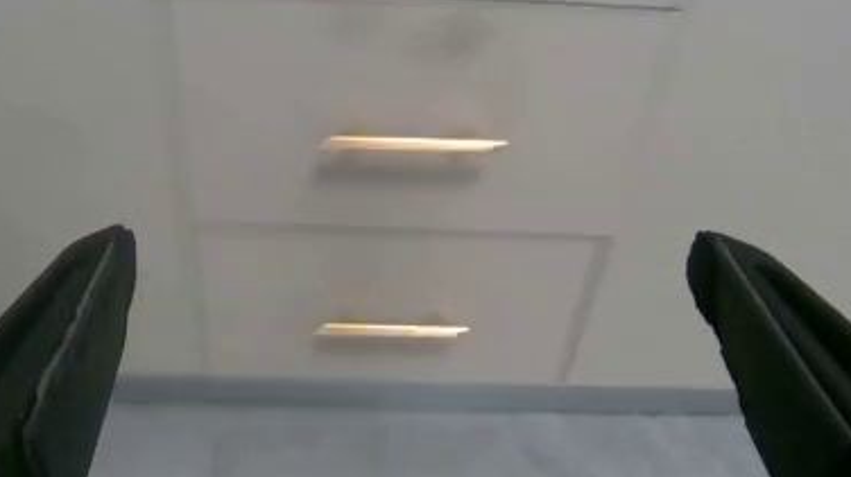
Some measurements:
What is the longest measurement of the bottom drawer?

About 0.392 m

